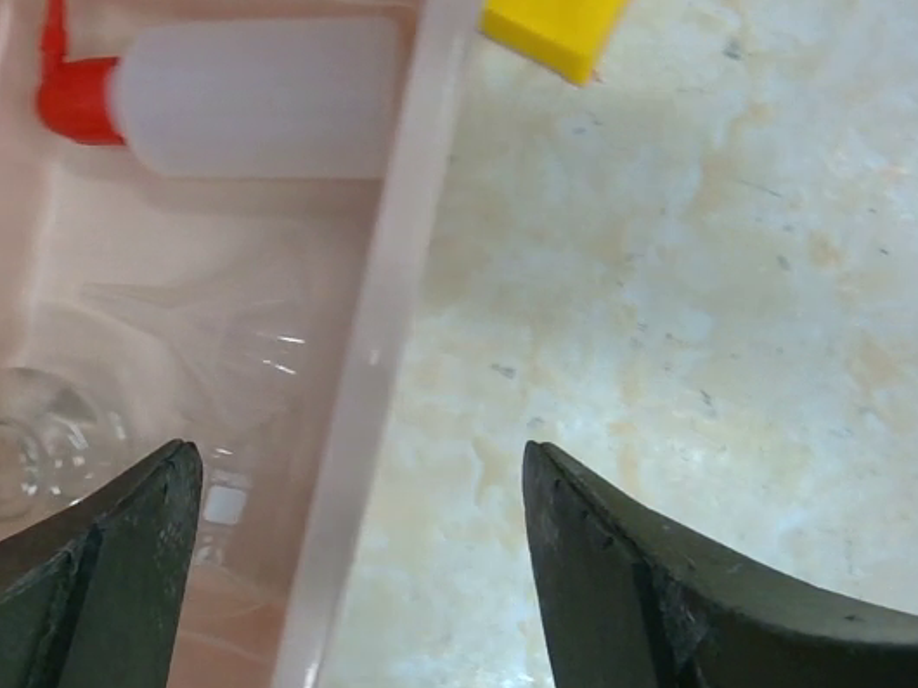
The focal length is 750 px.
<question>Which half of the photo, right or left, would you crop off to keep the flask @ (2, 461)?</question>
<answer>right</answer>
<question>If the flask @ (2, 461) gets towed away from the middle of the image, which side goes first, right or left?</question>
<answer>left</answer>
